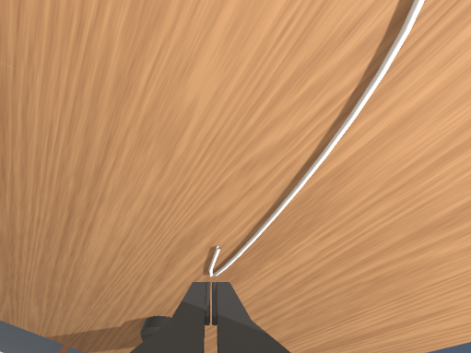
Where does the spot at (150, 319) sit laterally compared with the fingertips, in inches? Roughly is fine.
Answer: Roughly 4 inches to the left for the spot at (150, 319).
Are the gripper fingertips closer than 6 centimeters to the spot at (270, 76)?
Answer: No
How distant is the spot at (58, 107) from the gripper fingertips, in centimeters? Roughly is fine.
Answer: Around 18 centimeters to the spot at (58, 107).
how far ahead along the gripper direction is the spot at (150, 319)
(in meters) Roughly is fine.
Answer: Looks like 0.23 meters.
